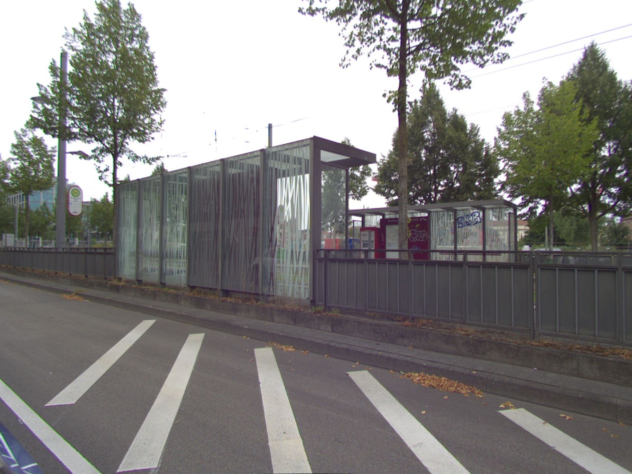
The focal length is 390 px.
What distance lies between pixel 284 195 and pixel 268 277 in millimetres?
1445

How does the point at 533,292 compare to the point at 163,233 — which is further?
the point at 163,233

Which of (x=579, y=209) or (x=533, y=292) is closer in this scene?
(x=533, y=292)

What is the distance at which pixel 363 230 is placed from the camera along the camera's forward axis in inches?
779

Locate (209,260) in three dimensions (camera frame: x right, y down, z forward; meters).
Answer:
(-2.23, 0.49, 8.20)

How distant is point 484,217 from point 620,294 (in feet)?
44.1

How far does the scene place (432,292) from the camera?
4.90m

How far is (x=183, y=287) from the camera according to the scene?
855 centimetres

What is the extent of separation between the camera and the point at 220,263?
8.01m

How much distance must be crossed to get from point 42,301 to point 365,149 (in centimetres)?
921

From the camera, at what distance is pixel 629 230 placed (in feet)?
261

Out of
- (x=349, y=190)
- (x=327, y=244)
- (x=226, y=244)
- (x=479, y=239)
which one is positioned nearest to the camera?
(x=327, y=244)

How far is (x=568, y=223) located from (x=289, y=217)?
266 feet

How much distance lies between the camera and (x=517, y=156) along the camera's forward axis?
573 inches

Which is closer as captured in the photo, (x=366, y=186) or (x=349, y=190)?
(x=349, y=190)

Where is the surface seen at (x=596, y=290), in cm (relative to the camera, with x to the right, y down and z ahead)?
(272, 51, 387)

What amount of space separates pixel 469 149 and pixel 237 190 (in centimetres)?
2366

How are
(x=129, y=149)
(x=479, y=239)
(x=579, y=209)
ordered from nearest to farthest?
(x=129, y=149) → (x=479, y=239) → (x=579, y=209)

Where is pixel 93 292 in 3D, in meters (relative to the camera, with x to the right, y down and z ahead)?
(-6.23, 1.50, 10.95)

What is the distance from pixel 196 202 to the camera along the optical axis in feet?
28.2

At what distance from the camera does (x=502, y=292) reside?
439cm

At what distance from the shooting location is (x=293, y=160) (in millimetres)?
6593

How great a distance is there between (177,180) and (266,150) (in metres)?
3.66
